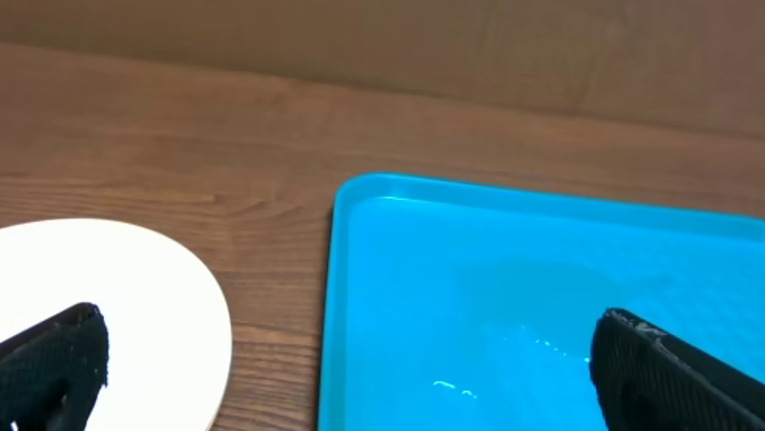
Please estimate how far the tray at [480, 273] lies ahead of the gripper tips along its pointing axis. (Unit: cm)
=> 21.1 centimeters
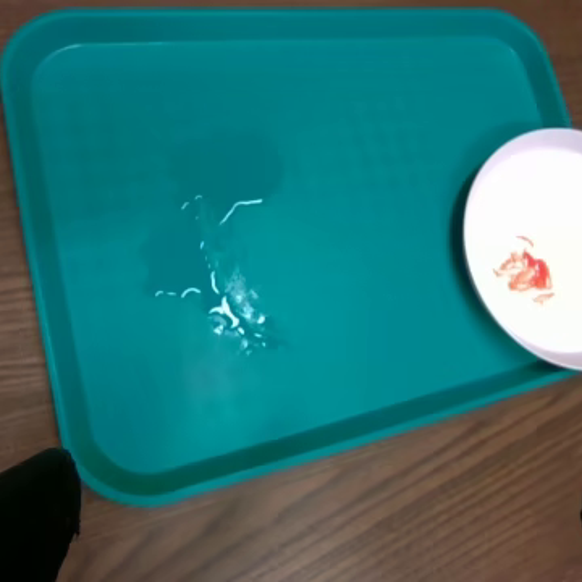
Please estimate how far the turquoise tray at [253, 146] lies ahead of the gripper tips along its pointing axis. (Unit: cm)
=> 29.5 centimeters
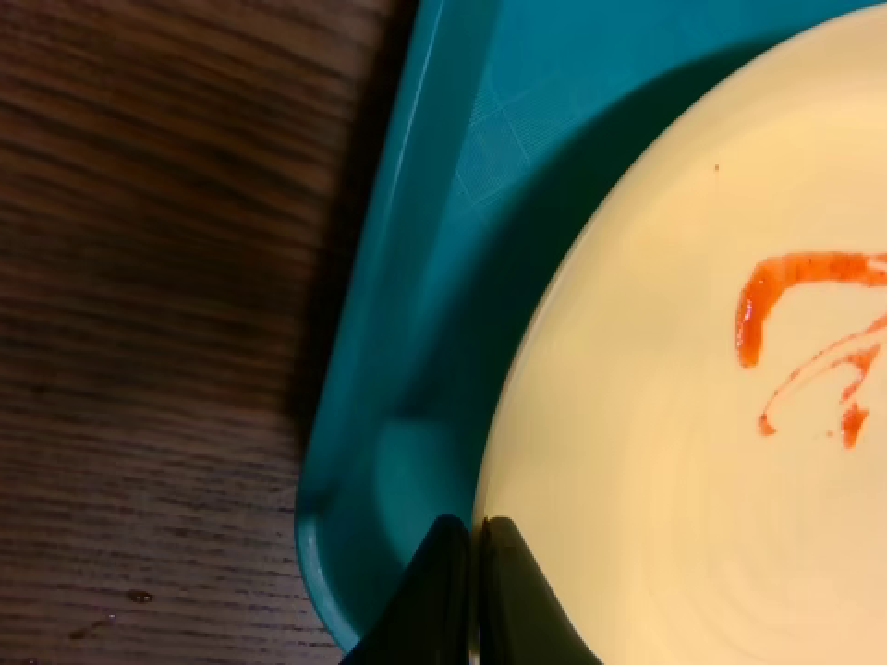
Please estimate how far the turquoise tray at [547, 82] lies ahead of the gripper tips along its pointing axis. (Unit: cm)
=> 4.6 centimeters
